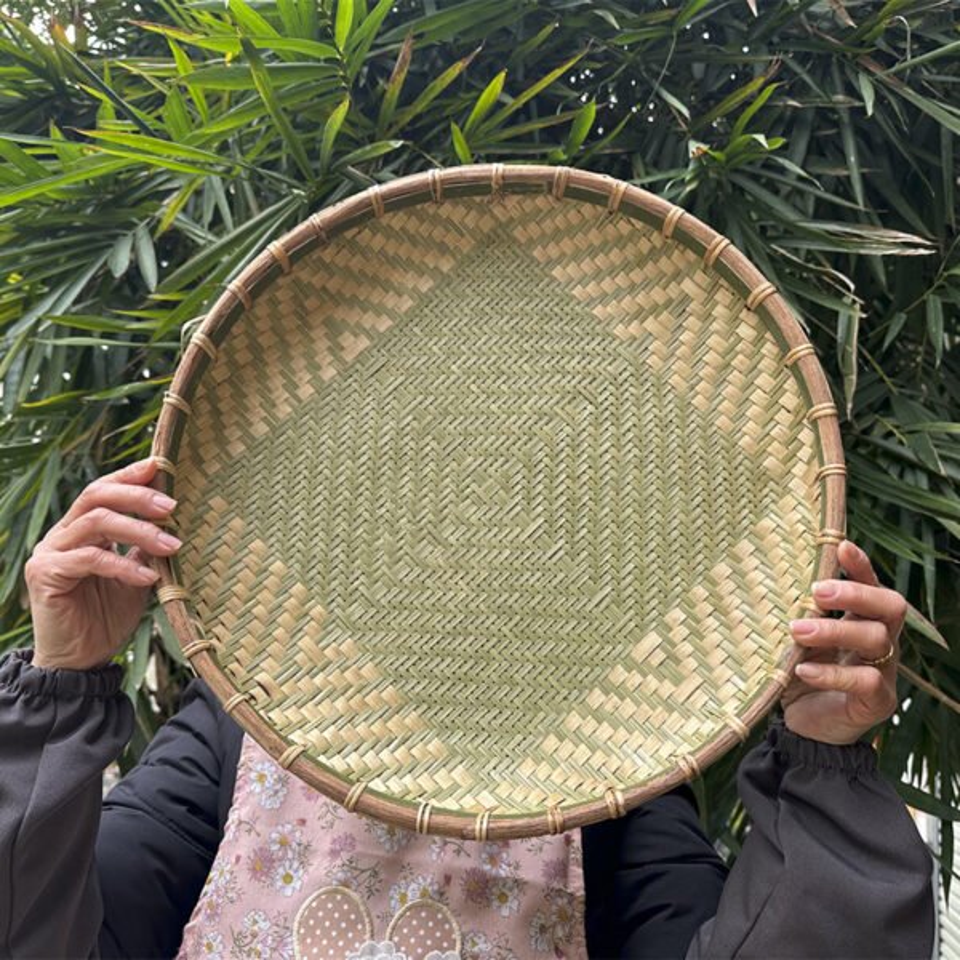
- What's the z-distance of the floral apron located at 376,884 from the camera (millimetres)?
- Around 848 millimetres
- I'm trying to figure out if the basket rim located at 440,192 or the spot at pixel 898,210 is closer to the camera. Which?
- The basket rim located at 440,192
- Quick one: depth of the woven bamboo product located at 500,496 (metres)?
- Around 0.837 metres
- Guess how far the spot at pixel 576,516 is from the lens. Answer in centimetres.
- Around 82.9 centimetres
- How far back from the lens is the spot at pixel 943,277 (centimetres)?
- Around 91.4 centimetres
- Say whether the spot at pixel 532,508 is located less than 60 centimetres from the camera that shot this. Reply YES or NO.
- NO
